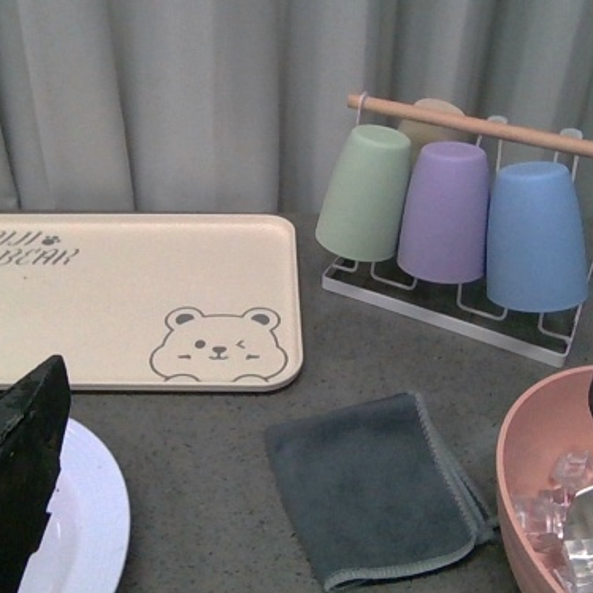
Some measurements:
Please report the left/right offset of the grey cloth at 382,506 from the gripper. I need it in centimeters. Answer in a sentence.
The horizontal offset in the image from the tool tip to the grey cloth at 382,506 is 6.7 centimeters to the right.

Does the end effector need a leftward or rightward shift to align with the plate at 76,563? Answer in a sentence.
Measured against the claw, the plate at 76,563 lies left.

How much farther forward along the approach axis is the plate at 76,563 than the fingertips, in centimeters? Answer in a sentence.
The gripper's remaining advance to be level with the plate at 76,563 is 13.9 centimeters.

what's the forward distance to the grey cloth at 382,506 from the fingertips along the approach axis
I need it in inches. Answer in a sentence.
To be level with the grey cloth at 382,506, the gripper must still advance 7.4 inches.

